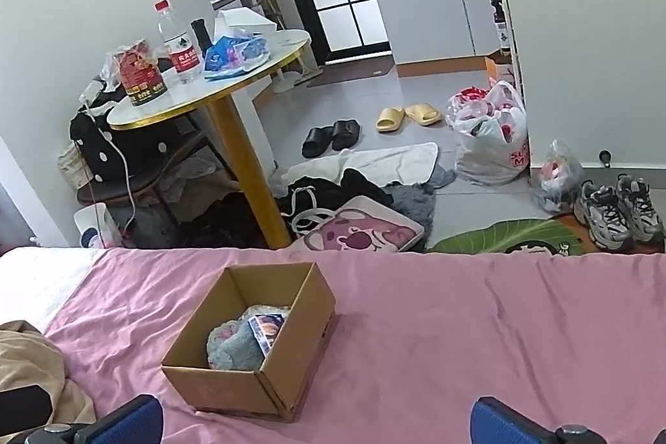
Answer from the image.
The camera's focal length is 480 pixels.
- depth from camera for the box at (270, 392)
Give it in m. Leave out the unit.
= 0.514
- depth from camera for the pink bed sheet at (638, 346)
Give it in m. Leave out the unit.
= 0.454
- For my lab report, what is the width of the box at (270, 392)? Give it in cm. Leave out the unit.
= 18.2
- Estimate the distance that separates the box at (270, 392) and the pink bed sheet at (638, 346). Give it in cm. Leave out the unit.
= 42.5
